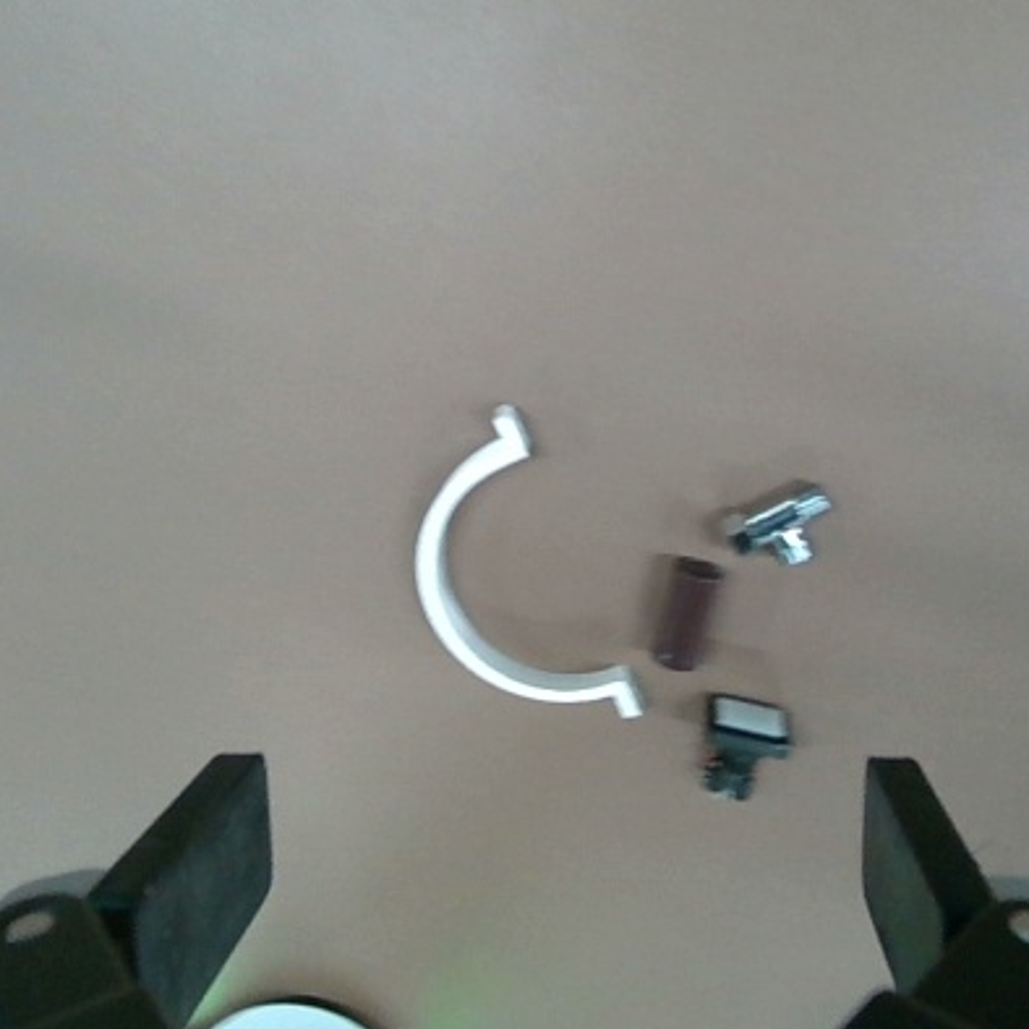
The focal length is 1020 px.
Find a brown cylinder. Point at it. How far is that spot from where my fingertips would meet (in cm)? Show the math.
Where the fingertips would meet: at (566, 814), depth ~ 16.4 cm
Brown cylinder: at (693, 583), depth ~ 57.8 cm
Forward = object depth - fingertip depth = 57.8 - 16.4 = 41.4 cm
Right of the fingertips ~ 4.7 cm
Down from the fingertips ~ 2.4 cm
Distance = sqrt(forward**2 + right**2 + down**2) = sqrt(41.4**2 + 4.7**2 + 2.4**2) = 41.7 cm
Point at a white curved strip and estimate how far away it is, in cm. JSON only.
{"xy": [612, 682], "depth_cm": 60.3}
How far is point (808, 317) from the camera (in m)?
0.57
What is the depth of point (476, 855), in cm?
65.9
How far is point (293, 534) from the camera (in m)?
0.61
